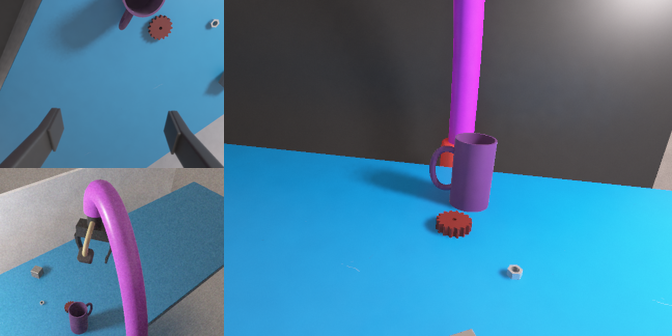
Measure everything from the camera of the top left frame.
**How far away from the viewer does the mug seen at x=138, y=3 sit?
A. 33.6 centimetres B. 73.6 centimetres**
A. 33.6 centimetres

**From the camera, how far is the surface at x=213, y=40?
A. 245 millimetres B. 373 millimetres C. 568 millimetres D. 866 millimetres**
B. 373 millimetres

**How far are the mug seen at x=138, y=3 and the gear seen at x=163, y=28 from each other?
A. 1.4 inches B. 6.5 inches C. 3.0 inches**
C. 3.0 inches

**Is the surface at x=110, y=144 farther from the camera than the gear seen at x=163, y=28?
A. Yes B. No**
A. Yes

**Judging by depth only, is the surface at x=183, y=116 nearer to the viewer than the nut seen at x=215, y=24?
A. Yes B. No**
B. No

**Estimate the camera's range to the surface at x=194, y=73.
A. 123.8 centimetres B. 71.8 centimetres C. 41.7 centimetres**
C. 41.7 centimetres

